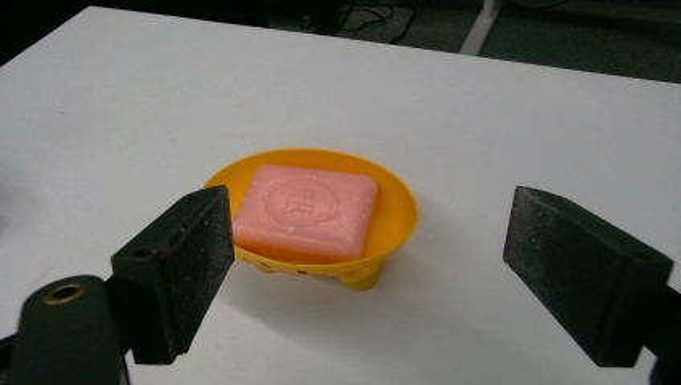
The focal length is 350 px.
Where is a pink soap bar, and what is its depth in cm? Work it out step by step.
Position in the image: (304, 215)
Endpoints: (240, 208), (369, 223)
Span in pixels = sqrt((369 - 240)**2 + (223 - 208)**2) = 130 px
Real span ~ 7.3 cm
Distance from the camera = focal length * real span / span in pixels = 350 * 7.3 / 130 = 19.7 cm
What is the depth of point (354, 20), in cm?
156.8
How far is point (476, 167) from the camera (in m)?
0.26
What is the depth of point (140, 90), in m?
0.38
